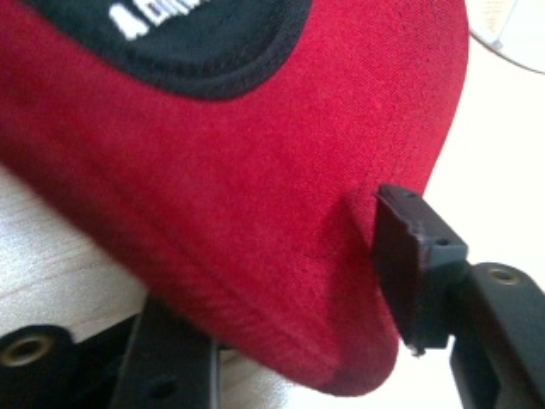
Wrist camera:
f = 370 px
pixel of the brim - 283,256
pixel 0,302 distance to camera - 95mm
